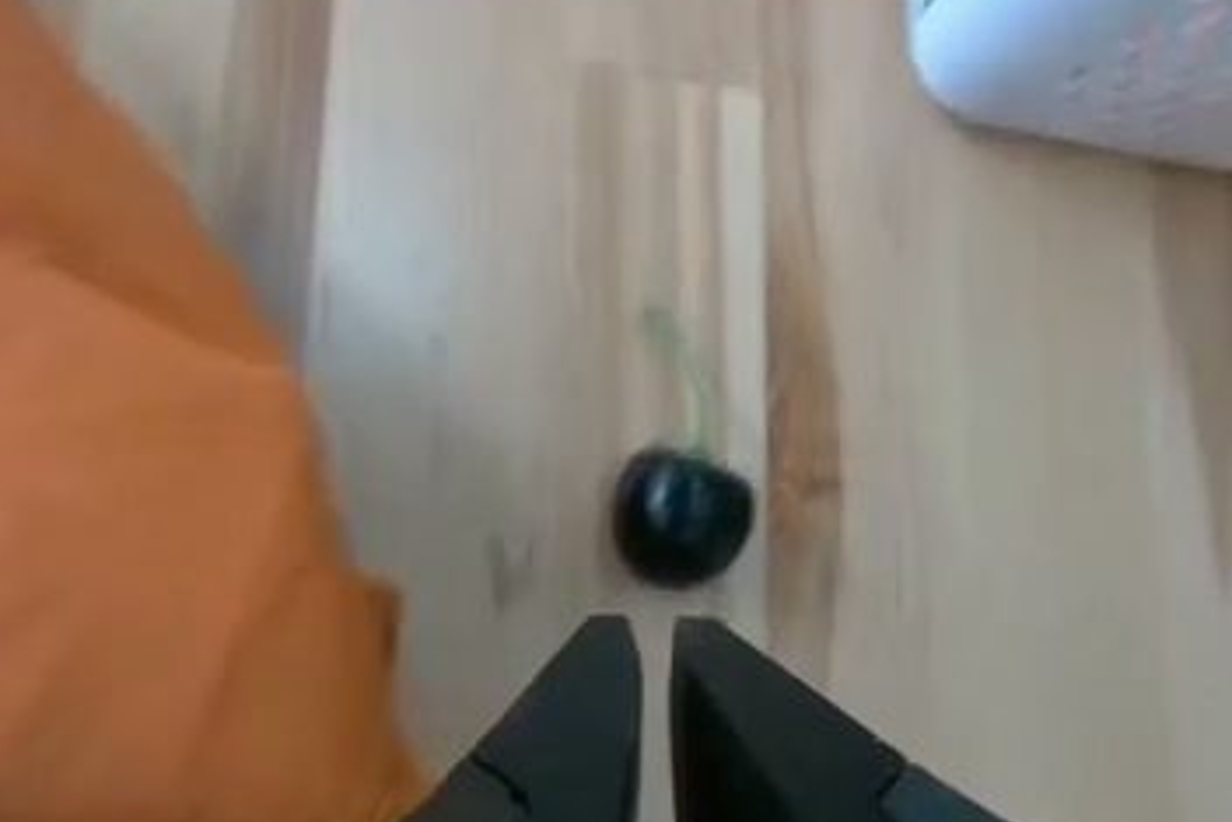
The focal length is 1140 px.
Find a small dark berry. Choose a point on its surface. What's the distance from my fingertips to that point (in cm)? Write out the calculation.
Where the fingertips would meet: at (673, 677), depth ≈ 11.0 cm
Small dark berry: at (680, 498), depth ≈ 19.6 cm
Ahead = object depth - fingertip depth = 19.6 - 11.0 = 8.6 cm
Right of the fingertips ≈ 0.9 cm
Down from the fingertips ≈ -1.6 cm
Total distance = √(ahead² + right² + down²) = √(8.6² + 0.9² + (-1.6)²) = 8.8 cm
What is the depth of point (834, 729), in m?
0.080
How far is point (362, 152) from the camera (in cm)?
21.2
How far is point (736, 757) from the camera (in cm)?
7.8
